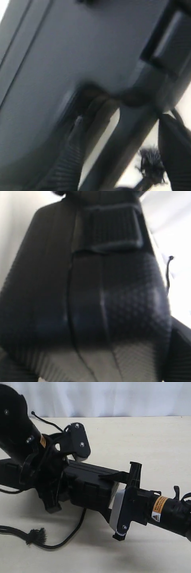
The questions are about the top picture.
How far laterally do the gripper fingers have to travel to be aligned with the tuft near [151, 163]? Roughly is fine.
Right by 0.04 meters
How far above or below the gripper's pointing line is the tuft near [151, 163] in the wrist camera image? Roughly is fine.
Down by 0.11 meters
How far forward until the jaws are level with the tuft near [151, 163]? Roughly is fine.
Approx. 0.11 meters
